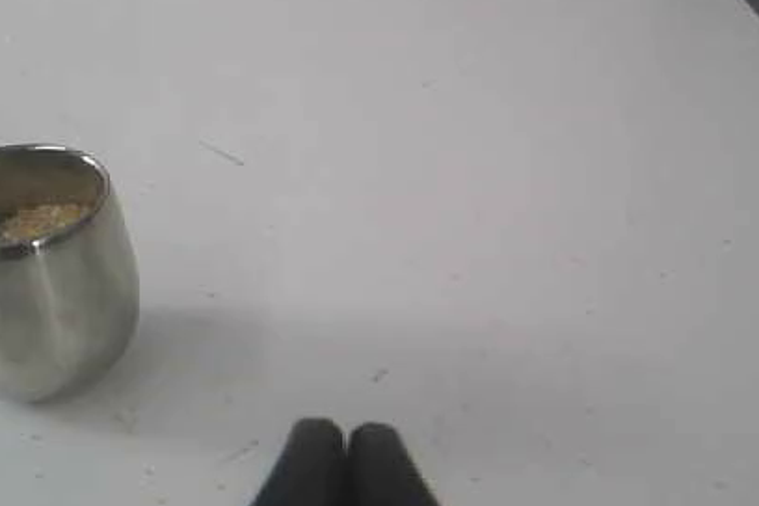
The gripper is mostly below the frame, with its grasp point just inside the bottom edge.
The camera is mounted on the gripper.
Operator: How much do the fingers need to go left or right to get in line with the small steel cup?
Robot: 10.3 cm left
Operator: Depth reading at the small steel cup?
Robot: 30.6 cm
